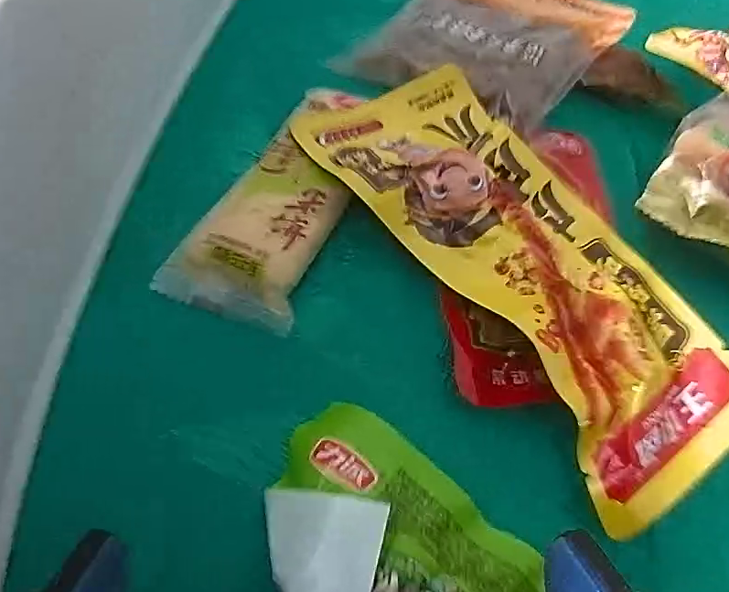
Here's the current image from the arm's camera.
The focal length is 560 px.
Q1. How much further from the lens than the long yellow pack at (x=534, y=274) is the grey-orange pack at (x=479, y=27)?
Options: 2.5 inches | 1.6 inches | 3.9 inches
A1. 2.5 inches

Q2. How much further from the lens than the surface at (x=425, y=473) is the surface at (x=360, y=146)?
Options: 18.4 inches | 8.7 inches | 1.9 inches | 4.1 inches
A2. 1.9 inches

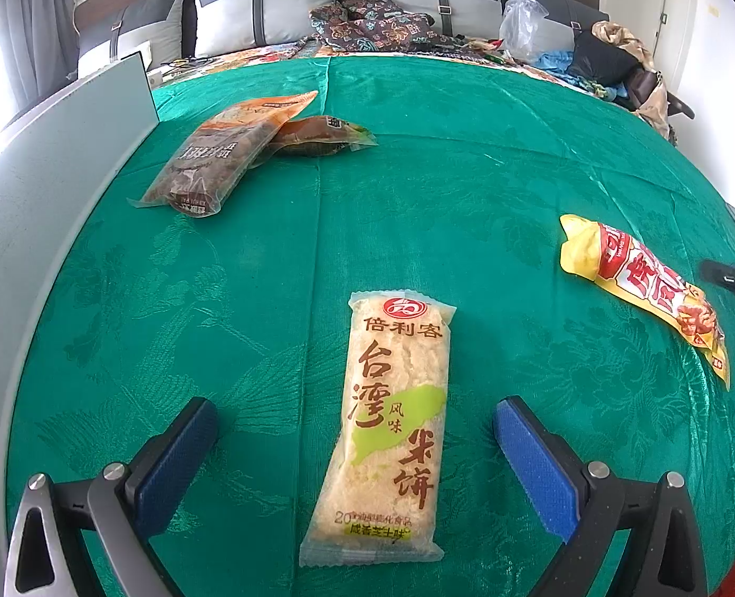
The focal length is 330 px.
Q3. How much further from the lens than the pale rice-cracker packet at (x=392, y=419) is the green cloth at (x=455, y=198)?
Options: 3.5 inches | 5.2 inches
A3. 3.5 inches

